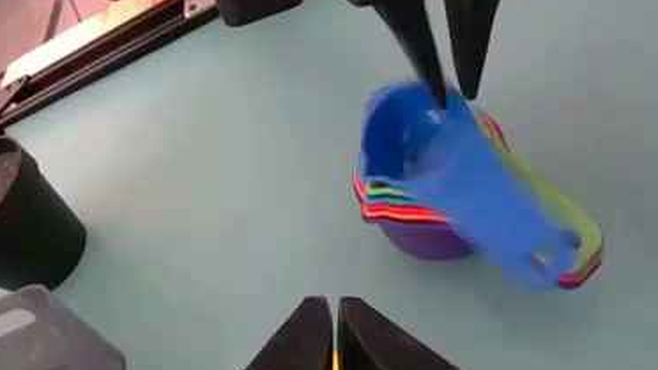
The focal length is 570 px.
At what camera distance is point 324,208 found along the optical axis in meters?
0.399

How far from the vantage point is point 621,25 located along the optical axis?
39.2 centimetres

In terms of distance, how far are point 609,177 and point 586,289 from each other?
7.0 centimetres

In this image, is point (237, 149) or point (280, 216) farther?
point (237, 149)

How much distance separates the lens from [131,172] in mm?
513

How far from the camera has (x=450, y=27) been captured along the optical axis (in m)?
0.274

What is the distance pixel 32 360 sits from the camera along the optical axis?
0.398 m

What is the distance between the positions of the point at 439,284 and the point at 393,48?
0.214 m

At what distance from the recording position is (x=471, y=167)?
0.919 ft

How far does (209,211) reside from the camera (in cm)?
44.2

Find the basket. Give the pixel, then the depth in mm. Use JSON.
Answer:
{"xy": [2, 367], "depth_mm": 399}

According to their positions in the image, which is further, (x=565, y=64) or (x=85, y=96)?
(x=85, y=96)

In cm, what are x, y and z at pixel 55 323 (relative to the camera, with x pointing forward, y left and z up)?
(33.9, 17.1, -8.6)

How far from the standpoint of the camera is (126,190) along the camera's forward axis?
501 millimetres

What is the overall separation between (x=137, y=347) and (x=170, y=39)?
356 mm

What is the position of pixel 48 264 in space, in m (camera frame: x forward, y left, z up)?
(0.445, 0.229, -0.064)

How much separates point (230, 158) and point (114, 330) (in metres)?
0.163

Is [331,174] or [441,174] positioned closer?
[441,174]

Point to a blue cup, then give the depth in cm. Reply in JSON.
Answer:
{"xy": [462, 163], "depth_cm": 28.2}
